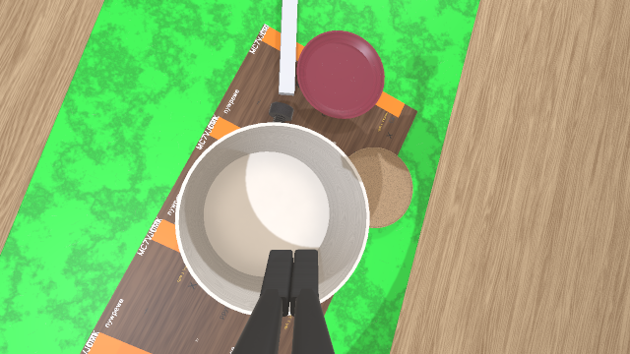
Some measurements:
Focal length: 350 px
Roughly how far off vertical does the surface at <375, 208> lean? 90°
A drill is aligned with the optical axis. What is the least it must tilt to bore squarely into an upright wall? 78°
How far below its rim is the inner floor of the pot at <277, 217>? 17.6 cm
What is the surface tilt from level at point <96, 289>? 0°
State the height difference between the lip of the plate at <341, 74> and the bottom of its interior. 1.0 cm
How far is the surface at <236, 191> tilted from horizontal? 0°
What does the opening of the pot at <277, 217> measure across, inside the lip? 20.9 cm
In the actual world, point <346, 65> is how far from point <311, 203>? 24.7 cm
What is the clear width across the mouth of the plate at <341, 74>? 14.8 cm
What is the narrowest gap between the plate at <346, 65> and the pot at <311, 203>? 8.3 cm
